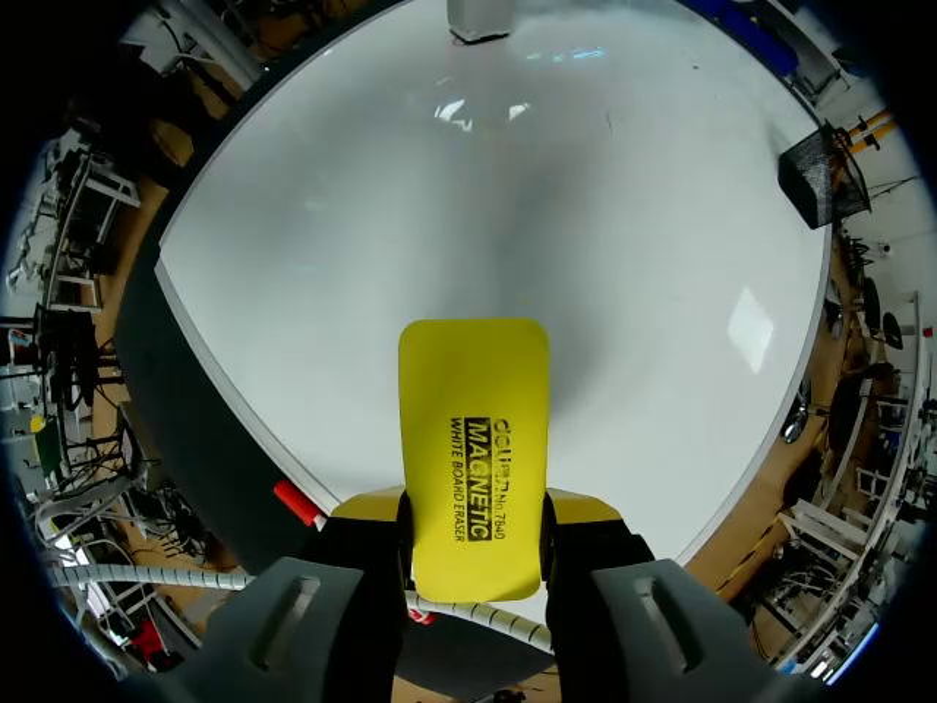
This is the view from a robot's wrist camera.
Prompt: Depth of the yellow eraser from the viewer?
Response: 9.1 cm

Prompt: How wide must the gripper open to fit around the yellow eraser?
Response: 4.3 cm

